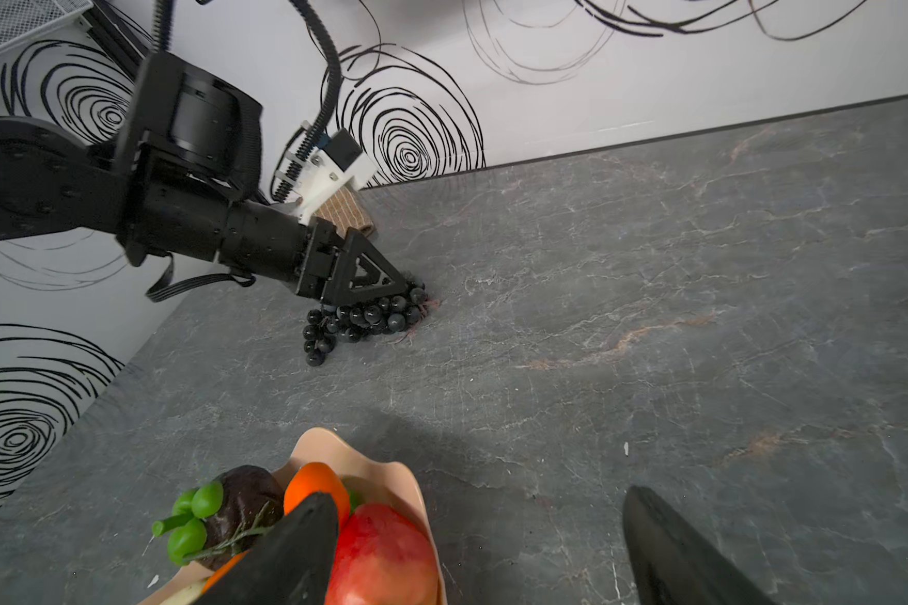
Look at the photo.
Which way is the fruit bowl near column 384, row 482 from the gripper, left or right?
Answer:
left
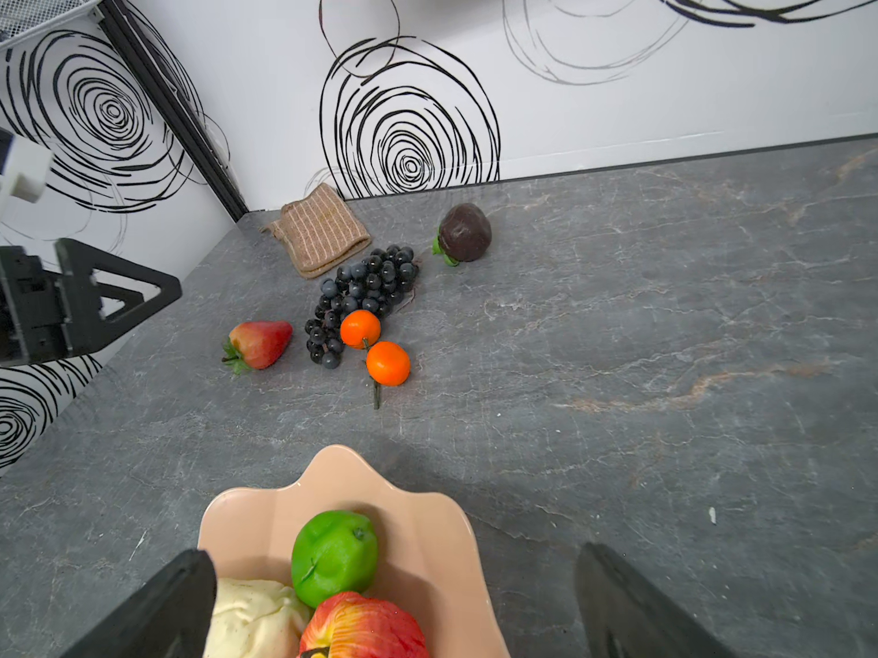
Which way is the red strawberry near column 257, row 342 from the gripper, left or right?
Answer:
left
